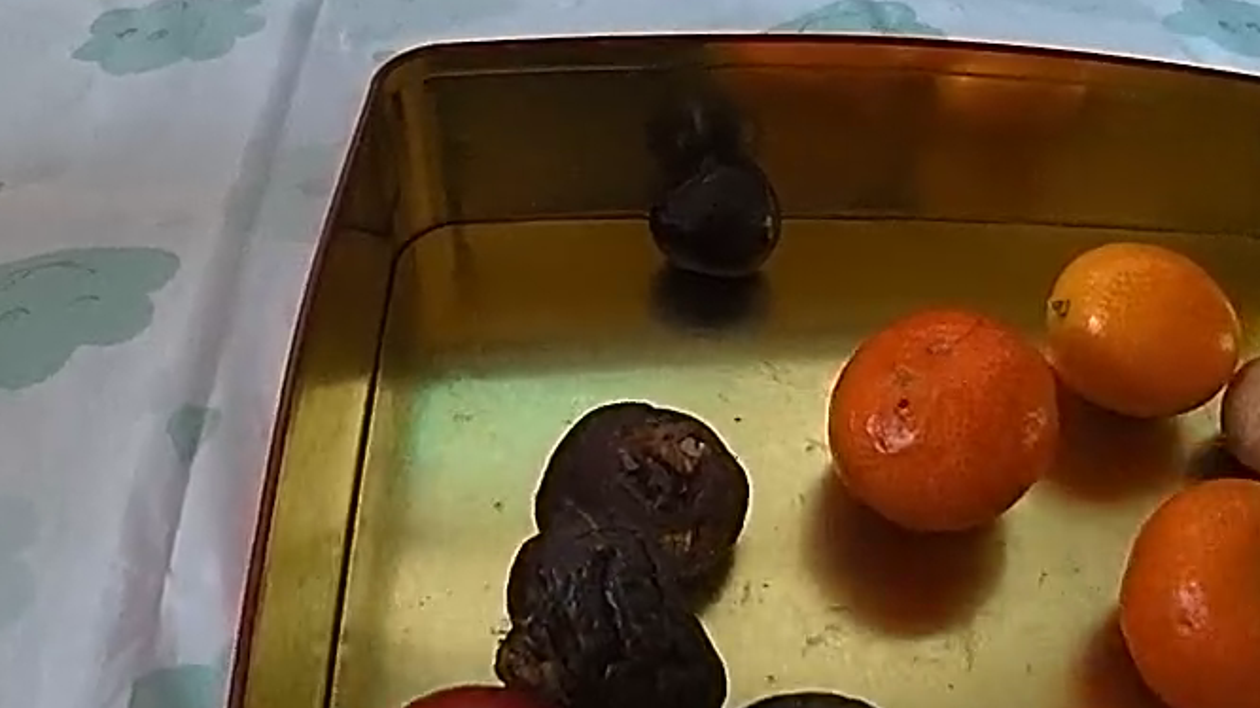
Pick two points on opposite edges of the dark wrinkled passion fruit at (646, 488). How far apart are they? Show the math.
Actual size ≈ 3.4 cm
Opposite edges: (556, 446), (740, 531)
Apparent size = √((740 − 556)² + (531 − 446)²) = 203 px
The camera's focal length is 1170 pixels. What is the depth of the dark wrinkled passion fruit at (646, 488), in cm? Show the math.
Depth = focal length × actual size / apparent size = 1170 × 3.4 / 203 = 19.6 cm
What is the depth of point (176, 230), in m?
0.270
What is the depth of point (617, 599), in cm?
16.0
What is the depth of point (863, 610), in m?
0.198
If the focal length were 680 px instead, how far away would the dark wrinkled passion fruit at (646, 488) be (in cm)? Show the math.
Depth = focal length × actual size / apparent size = 680 × 3.4 / 203 = 11.4 cm
